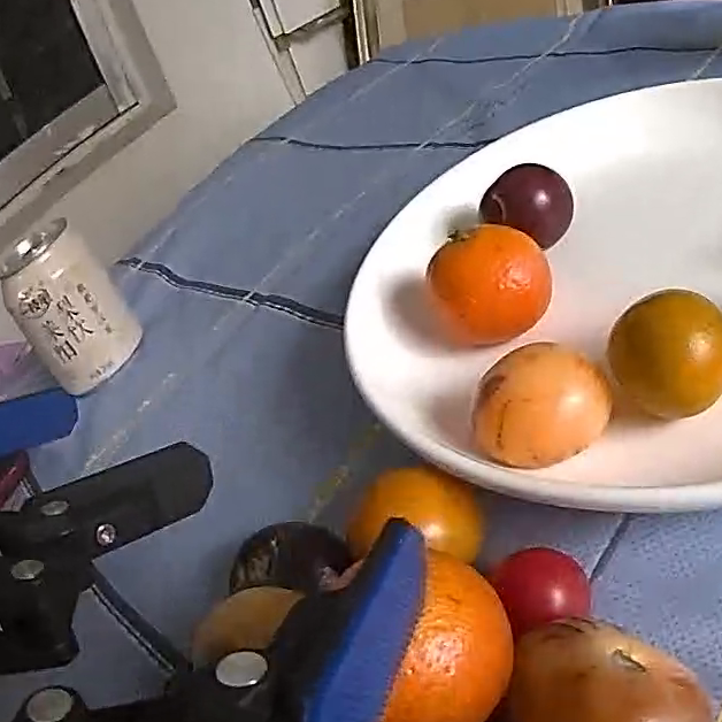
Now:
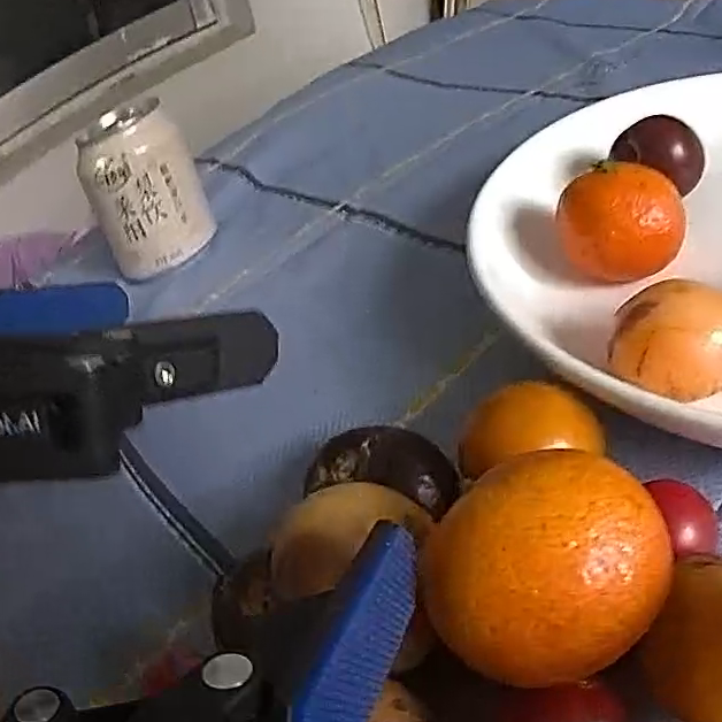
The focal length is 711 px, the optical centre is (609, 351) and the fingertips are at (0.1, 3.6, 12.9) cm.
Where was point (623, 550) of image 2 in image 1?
[443, 644]
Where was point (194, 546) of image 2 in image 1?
[148, 648]
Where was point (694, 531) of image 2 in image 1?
[564, 596]
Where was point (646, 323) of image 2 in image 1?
[499, 396]
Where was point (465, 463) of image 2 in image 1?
[354, 550]
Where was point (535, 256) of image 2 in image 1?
[414, 329]
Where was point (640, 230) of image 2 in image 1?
[501, 294]
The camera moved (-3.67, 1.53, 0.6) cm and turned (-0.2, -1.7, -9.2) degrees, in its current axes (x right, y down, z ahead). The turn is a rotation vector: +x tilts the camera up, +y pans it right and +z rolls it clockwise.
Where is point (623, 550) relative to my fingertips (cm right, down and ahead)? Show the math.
Same point in image 1: (443, 644)
Lens distortion: too large to triangulate
Depth by eye ≈ 11.8 cm
Right of the camera = (x - centre x) × depth / focal length = (623 - 609) × 11.8 / 711 = 0.2 cm
Down from the camera = (y - centre y) × depth / focal length = (550 - 351) × 11.8 / 711 = 3.3 cm
Offset = (right, down, depth) - fingertips = (0.2, 3.3, 11.8) - (0.1, 3.6, 12.9) = (0.1, -0.3, -1.1) cm
If I closed now, would that point be between the fingertips? yes
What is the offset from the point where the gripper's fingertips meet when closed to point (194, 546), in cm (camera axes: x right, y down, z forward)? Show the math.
Same point in image 1: (148, 648)
Lens distortion: too large to triangulate
Depth by eye ≈ 19.7 cm
Right of the camera ≈ -13.5 cm
Down from the camera ≈ 6.4 cm
Offset = (right, down, depth) - fingertips = (-13.5, 6.4, 19.7) - (0.1, 3.6, 12.9) = (-13.6, 2.8, 6.8) cm
If I closed now, would that point be between the fingertips? no
